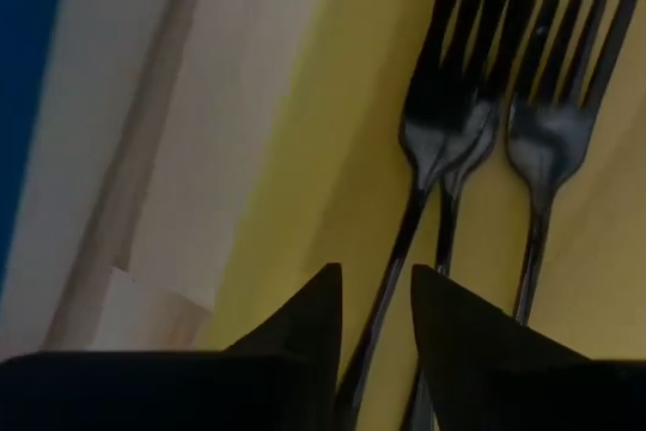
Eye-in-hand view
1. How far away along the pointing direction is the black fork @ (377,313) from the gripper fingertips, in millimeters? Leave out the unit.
23
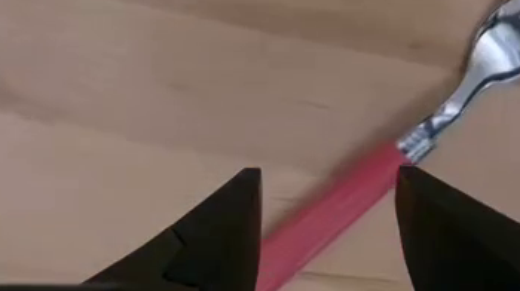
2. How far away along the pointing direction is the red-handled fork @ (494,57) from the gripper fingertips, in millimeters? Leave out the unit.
50
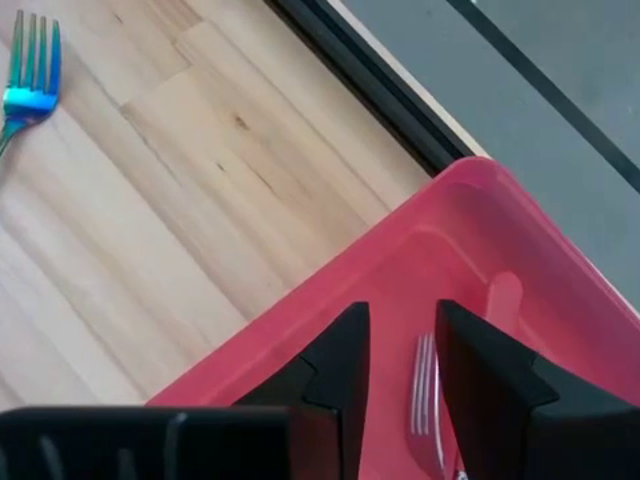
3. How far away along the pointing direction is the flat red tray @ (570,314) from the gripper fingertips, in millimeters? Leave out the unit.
94
